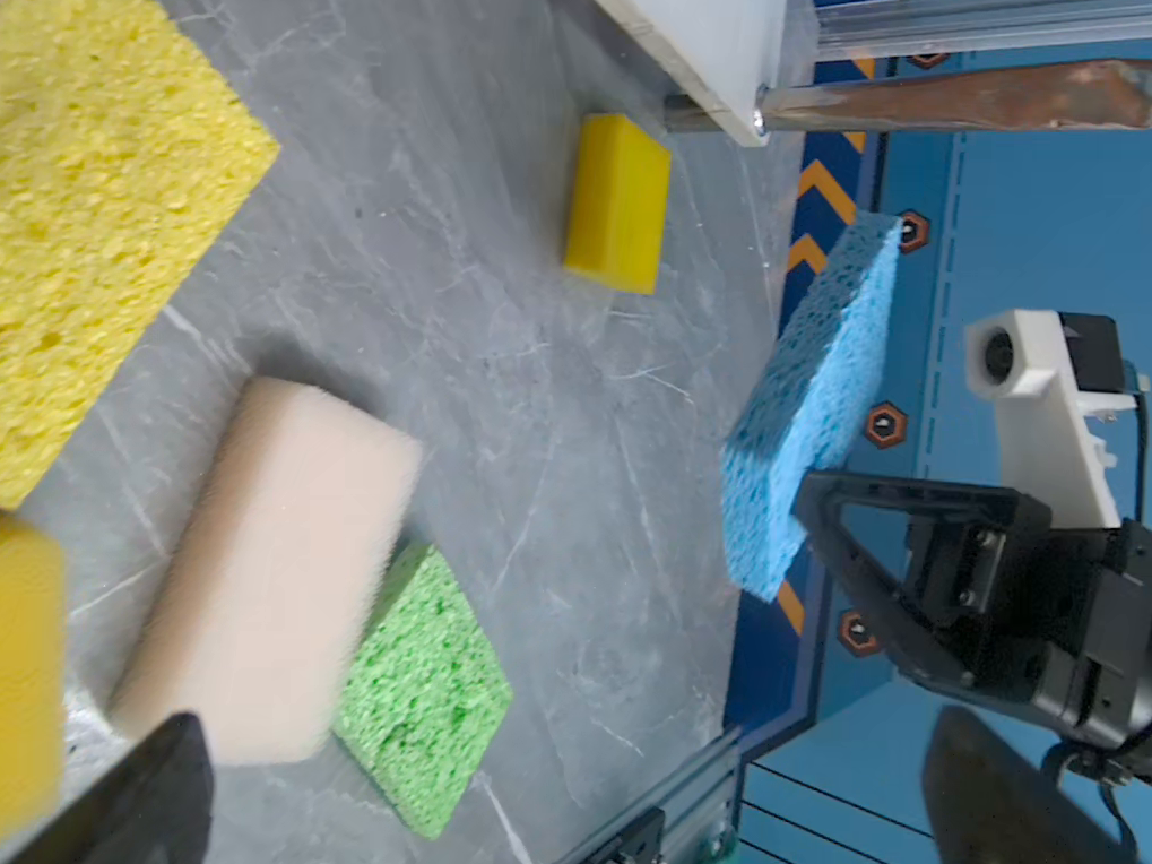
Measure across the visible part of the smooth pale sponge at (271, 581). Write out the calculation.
True size: about 7.1 cm
Opposite edges: (181, 543), (364, 621)
Size in the image = sqrt((364 - 181)^2 + (621 - 543)^2) = 199 px
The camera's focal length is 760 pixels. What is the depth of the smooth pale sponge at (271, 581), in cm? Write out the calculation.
Depth = focal length * true size / size in the image = 760 * 7.1 / 199 = 27.1 cm
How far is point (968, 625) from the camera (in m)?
0.261
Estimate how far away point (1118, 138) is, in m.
0.740
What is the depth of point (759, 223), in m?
0.715
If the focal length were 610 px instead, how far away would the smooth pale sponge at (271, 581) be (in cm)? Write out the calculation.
Depth = focal length * true size / size in the image = 610 * 7.1 / 199 = 21.8 cm
